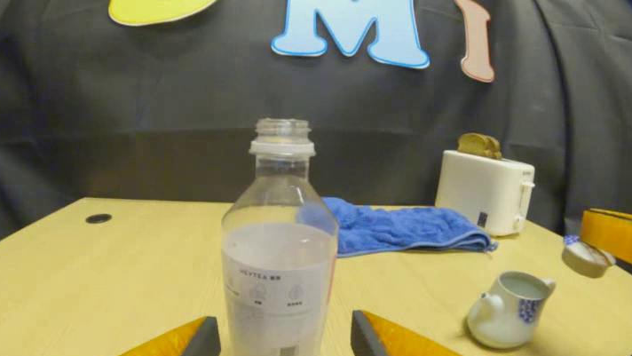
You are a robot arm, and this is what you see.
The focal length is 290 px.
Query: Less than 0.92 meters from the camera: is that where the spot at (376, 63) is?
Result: Yes
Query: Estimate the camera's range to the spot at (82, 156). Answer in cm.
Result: About 54.1 centimeters
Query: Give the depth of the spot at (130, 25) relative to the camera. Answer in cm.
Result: About 48.2 centimeters
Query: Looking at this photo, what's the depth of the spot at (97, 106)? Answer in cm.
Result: About 51.8 centimeters
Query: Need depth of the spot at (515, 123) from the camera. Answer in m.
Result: About 0.696 meters
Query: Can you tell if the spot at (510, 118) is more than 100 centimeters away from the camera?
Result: No
